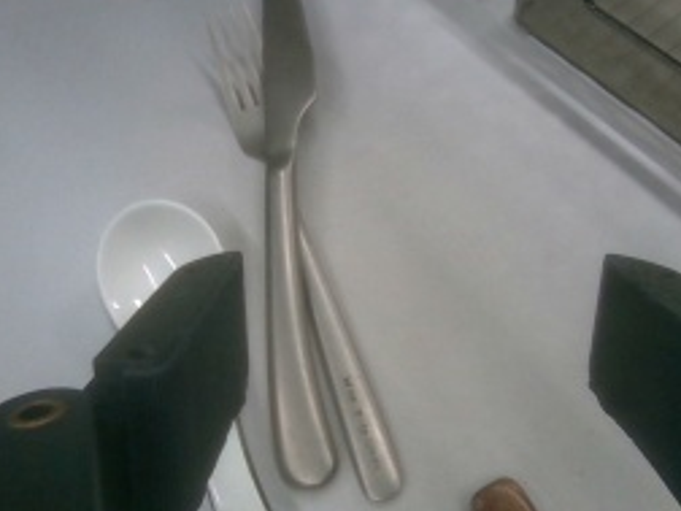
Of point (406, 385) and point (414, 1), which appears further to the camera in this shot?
point (414, 1)

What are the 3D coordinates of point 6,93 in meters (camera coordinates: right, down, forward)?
(-0.148, -0.072, 0.267)

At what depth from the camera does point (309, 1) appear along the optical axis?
0.883 ft

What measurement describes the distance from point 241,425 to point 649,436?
135 mm

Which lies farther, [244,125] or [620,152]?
[244,125]

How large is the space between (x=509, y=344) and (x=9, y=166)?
212 mm

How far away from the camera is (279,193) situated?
0.692 feet

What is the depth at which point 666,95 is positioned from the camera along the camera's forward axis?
20.1cm

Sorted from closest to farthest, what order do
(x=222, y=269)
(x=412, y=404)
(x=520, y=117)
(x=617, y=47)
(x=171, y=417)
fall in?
(x=171, y=417)
(x=222, y=269)
(x=412, y=404)
(x=617, y=47)
(x=520, y=117)

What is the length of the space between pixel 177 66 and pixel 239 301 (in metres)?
0.20

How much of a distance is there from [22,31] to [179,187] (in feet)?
0.42

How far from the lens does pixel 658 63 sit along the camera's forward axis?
19.5cm

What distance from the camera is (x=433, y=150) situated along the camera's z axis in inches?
8.90

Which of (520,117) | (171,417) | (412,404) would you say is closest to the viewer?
(171,417)

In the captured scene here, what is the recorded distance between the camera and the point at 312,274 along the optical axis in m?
0.20

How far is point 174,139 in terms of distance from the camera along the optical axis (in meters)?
0.24

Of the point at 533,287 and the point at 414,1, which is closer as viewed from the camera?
the point at 533,287

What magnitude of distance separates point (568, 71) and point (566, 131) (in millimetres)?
30

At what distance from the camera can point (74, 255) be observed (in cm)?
22.6

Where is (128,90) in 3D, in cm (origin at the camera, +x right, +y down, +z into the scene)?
(-9.2, -7.2, 25.9)

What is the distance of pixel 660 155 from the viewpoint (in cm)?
21.2

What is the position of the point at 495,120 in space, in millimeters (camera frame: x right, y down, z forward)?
(61, -53, 228)

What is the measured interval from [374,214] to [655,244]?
9.9 cm
